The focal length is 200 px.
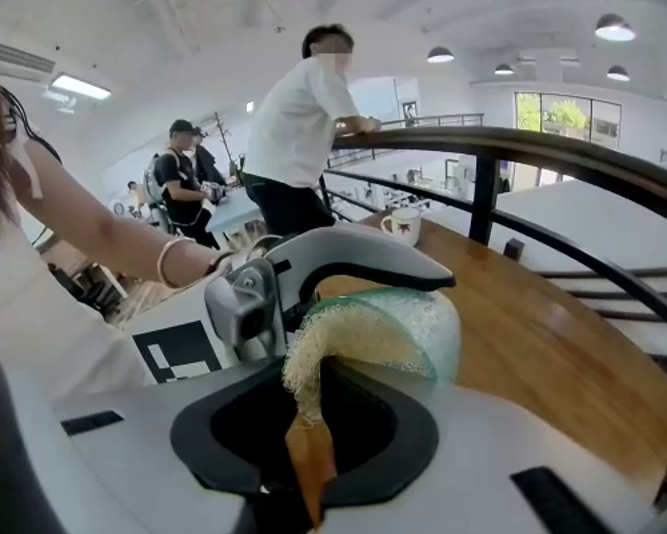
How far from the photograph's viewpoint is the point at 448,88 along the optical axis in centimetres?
335.3

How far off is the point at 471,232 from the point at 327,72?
2.612 ft

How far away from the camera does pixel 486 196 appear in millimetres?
478

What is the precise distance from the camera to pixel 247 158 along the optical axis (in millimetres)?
848

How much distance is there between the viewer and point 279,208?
94.7 cm

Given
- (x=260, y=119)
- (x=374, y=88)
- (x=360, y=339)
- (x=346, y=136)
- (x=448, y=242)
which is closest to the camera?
(x=360, y=339)

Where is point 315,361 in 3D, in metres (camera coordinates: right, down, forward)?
(-0.008, 0.046, 0.094)

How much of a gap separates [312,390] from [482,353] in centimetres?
32.9

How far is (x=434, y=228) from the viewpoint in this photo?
0.606 meters

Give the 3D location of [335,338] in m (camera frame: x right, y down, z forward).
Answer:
(0.001, 0.036, 0.099)

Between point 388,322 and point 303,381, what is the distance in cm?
5.0

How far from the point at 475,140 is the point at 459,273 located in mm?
350

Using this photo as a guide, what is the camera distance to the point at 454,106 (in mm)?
3644

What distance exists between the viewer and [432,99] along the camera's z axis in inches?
138.30

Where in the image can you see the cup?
(424,319)

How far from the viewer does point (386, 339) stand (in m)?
0.098

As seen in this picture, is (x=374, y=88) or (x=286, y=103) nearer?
(x=286, y=103)

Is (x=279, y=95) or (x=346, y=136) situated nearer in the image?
(x=279, y=95)

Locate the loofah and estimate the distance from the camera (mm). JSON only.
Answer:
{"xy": [338, 338], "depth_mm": 99}
